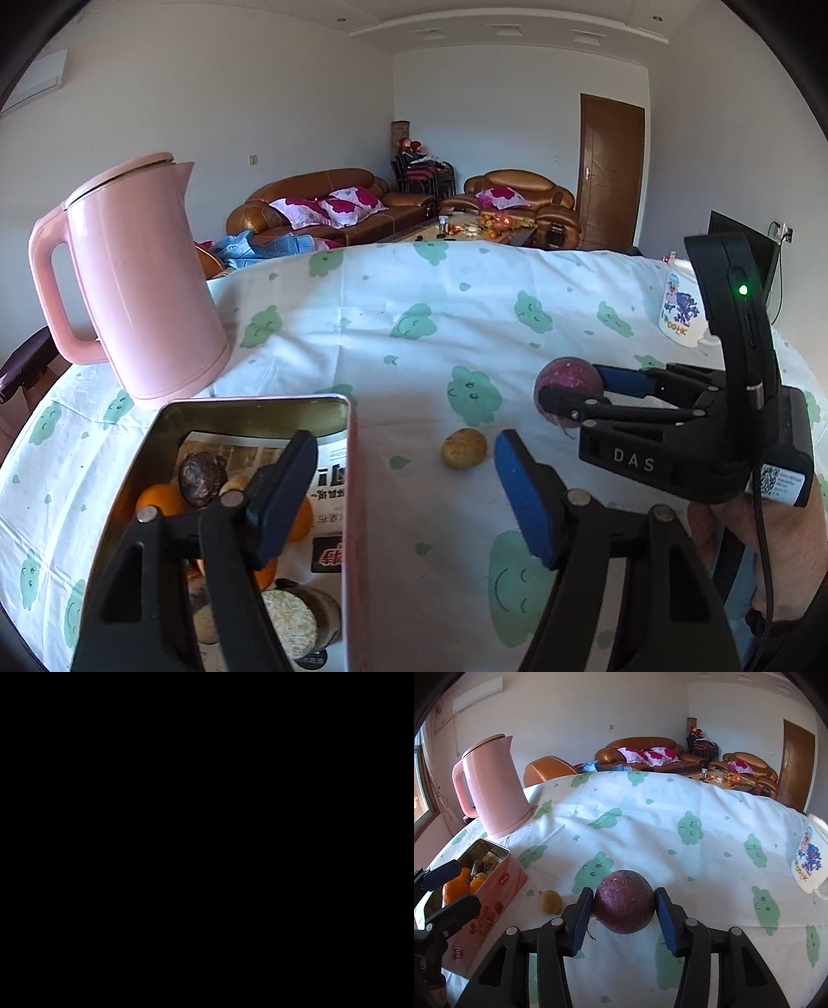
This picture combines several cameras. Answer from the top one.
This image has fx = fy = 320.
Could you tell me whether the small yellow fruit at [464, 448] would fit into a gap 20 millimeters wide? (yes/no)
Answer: No.
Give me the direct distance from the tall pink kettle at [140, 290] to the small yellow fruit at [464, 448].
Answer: 285 millimeters.
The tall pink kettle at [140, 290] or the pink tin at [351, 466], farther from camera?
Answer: The tall pink kettle.
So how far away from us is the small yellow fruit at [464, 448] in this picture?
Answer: 187 millimeters.
